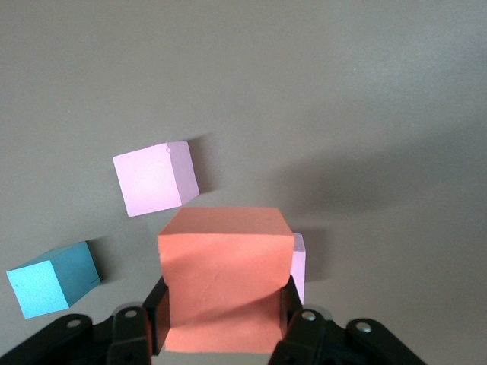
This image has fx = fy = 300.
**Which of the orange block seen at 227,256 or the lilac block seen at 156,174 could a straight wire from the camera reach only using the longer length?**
The lilac block

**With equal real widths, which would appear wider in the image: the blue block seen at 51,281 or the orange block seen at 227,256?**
The orange block

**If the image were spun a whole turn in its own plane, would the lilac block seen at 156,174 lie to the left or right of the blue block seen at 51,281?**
Right

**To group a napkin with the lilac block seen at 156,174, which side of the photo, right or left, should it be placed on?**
Left

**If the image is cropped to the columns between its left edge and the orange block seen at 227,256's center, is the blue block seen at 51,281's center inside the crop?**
Yes

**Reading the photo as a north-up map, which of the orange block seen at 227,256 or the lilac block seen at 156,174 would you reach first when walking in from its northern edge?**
The lilac block

